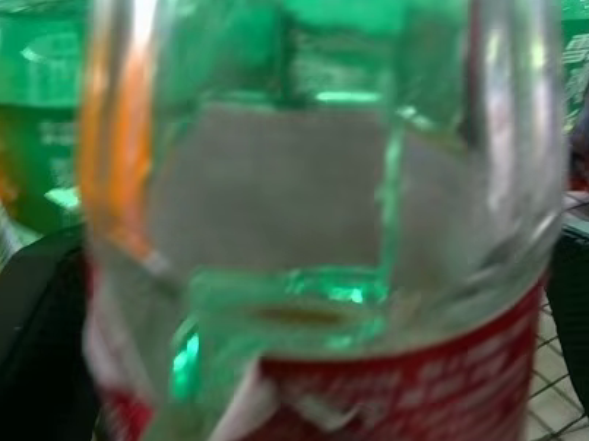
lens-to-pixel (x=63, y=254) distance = 7.3cm
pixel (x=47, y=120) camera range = 11.3cm
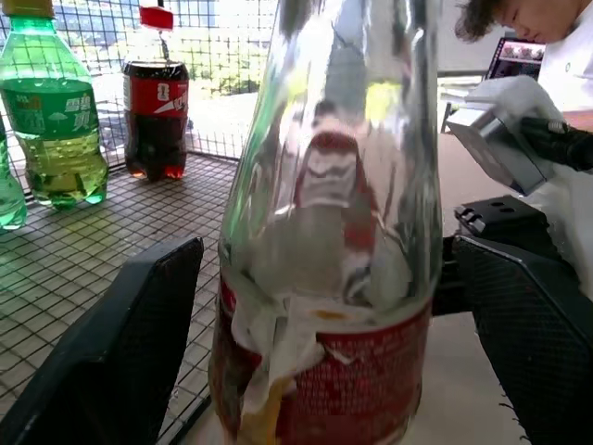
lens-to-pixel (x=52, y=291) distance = 22.6cm
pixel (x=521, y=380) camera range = 6.9cm
